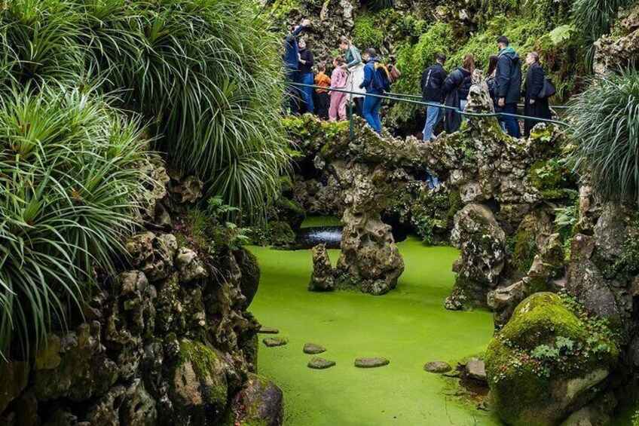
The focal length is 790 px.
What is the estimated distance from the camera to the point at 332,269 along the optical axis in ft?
37.0

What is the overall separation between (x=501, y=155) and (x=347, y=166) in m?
2.46

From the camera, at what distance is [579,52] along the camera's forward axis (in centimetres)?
1308

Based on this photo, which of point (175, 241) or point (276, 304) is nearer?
point (175, 241)

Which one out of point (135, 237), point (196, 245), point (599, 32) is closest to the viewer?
point (135, 237)

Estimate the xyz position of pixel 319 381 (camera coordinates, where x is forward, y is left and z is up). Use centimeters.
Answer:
(783, 0, -167)

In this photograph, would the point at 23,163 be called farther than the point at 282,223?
No

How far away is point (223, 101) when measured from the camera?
263 inches

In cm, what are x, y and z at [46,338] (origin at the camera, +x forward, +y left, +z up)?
(429, 148, -68)

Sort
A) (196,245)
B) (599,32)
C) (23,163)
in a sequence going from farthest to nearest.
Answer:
(599,32) → (196,245) → (23,163)

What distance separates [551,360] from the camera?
6.88m

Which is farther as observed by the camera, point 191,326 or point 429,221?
point 429,221

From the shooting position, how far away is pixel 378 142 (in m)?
11.6

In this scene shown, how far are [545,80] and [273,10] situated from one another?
15.6 feet

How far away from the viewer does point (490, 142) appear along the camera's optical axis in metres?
10.8

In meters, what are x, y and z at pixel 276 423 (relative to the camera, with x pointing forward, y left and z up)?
(6.60, 0.36, -1.76)

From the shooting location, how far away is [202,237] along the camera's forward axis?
21.3 ft

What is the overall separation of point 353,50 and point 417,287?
14.5 ft

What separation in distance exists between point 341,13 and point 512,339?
38.5ft

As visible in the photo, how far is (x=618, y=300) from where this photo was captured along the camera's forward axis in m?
7.32

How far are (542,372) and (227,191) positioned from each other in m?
3.15

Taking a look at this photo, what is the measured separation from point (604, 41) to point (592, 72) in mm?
4440

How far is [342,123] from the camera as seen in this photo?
12.4 metres
